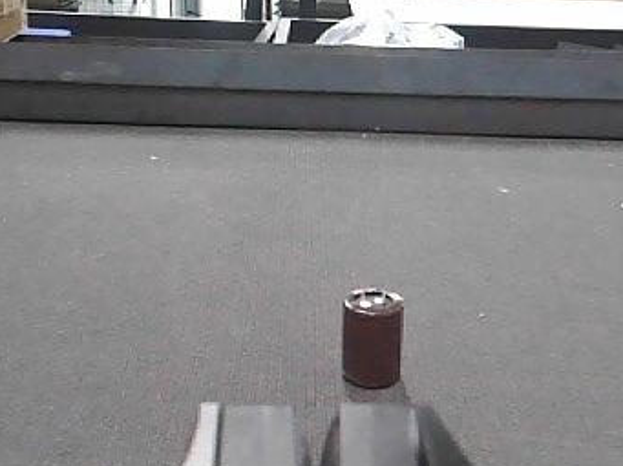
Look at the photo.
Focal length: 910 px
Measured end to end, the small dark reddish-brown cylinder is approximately 2.0 inches.
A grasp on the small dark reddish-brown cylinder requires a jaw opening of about 1.2 inches.
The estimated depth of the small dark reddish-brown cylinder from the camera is 18.3 inches.
